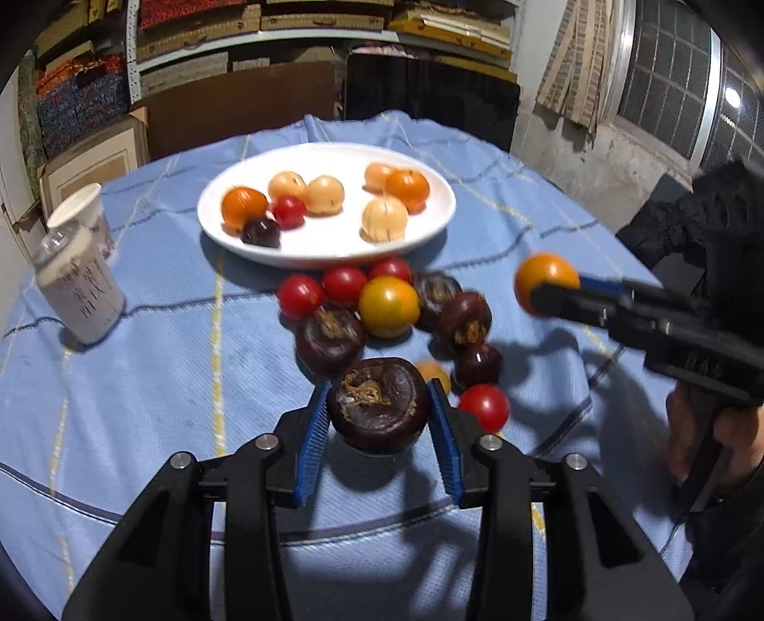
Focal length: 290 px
narrower than 0.063 meters, the yellow-orange tomato at (388, 305)? (yes/no)
Answer: Yes.
Compare the depth of the dark purple mangosteen at (378, 403) and the blue cloth at (143, 382). Which is farther?
Answer: The blue cloth.
Quick one: depth of the yellow-orange tomato at (388, 305) (m)?
Answer: 0.17 meters.
